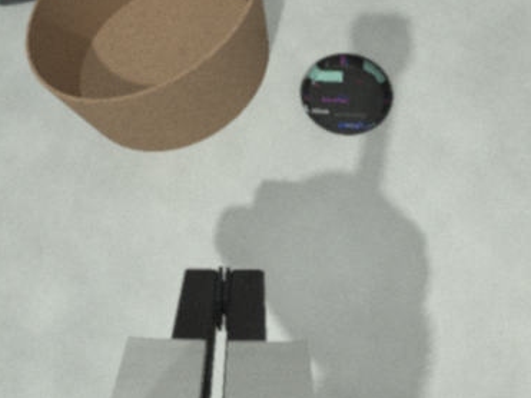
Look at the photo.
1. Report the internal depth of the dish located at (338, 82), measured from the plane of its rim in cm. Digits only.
0.7
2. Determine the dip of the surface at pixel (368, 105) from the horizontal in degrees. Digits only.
0
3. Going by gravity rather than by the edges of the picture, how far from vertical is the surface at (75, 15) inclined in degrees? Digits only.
1
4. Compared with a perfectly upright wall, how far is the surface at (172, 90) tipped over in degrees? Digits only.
0
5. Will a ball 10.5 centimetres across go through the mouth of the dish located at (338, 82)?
No.
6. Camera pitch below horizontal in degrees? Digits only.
74
